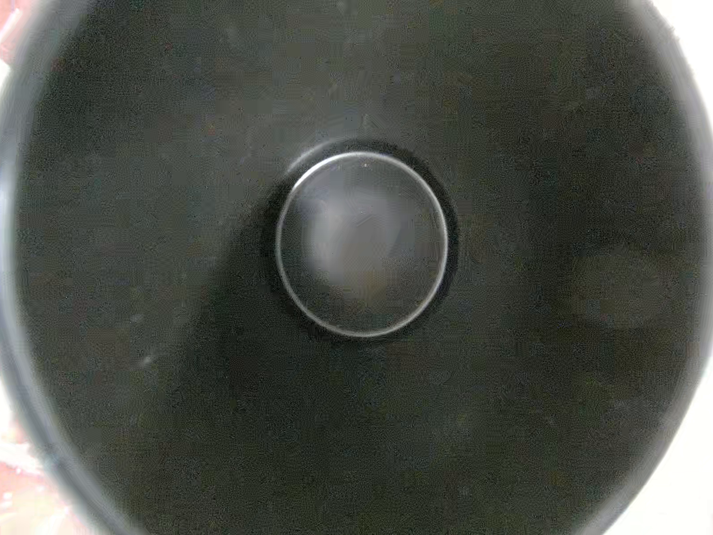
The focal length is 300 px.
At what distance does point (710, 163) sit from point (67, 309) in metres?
0.11

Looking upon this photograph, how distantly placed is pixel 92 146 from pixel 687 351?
108 mm

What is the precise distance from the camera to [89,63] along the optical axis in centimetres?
5.0

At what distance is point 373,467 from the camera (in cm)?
7.3

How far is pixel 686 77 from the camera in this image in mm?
49

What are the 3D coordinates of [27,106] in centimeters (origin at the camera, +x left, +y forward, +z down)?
(4.7, 4.5, -2.1)

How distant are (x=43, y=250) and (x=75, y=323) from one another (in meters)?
0.01

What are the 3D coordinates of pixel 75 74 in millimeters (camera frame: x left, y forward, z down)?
(43, 49, -28)

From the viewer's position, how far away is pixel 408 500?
0.207ft

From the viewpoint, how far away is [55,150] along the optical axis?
5.0cm

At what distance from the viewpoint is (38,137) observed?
0.155 feet

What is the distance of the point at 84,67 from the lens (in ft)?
0.16

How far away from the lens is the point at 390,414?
0.09 m

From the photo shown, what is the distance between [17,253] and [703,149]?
4.37 inches

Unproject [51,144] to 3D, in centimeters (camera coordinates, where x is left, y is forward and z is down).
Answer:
(4.7, 4.9, -1.8)

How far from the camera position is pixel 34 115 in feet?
0.15

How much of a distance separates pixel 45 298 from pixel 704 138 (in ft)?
0.37
